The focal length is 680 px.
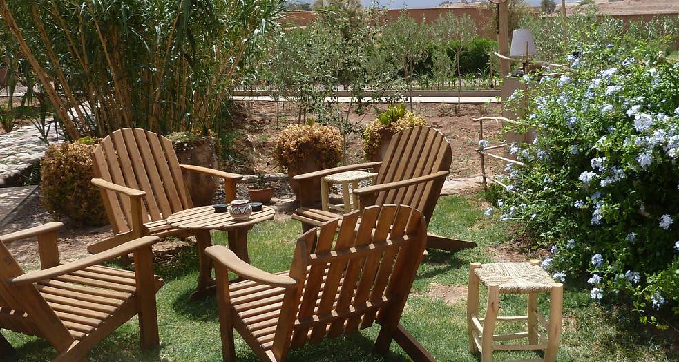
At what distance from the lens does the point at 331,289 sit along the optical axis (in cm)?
263

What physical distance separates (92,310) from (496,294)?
173 centimetres

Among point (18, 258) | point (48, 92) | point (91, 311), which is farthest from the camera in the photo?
point (48, 92)

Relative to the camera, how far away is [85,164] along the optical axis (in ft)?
18.3

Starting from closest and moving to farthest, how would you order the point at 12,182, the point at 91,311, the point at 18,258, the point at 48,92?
the point at 91,311 → the point at 18,258 → the point at 48,92 → the point at 12,182

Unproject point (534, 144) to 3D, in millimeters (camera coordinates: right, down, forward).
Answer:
(1283, -242, 4364)

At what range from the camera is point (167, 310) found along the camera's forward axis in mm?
3792

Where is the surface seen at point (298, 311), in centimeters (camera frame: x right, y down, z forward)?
(-15, 49, 263)

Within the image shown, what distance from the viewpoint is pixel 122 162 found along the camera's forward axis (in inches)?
176

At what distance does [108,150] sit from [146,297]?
5.07ft

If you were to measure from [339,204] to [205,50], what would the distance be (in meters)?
1.84

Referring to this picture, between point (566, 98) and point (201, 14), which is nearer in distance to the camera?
point (566, 98)

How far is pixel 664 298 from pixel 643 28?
13.6 meters

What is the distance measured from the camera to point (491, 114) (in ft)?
35.8

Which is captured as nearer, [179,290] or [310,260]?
[310,260]

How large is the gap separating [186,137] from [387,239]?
367cm

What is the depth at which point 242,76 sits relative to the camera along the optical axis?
714 cm

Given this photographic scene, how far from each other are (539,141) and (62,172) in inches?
146

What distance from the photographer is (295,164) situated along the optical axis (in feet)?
20.4

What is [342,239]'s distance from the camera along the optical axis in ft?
8.26

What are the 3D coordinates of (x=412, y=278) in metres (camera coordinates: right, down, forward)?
(0.30, 0.40, 2.79)

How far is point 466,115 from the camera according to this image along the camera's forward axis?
1101 cm

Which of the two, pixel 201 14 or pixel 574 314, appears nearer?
pixel 574 314
